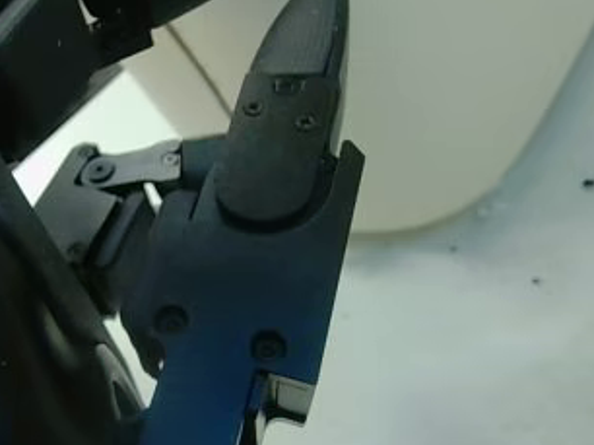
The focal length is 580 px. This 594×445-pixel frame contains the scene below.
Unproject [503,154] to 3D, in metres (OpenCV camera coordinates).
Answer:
(0.061, -0.020, 0.198)

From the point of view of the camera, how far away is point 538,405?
150 mm

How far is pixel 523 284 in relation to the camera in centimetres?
17.4

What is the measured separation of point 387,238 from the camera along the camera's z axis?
0.21 metres

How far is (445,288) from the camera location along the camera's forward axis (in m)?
0.19

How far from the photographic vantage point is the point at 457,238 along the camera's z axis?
19.7 centimetres

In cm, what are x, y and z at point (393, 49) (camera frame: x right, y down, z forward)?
(2.6, -4.8, 17.5)

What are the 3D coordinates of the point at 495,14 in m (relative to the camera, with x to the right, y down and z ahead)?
(0.056, -0.060, 0.189)

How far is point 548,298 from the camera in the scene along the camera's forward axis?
6.61 inches

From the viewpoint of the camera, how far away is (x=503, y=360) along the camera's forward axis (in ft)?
0.53

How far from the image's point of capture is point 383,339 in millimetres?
184

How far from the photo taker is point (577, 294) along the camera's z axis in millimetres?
165
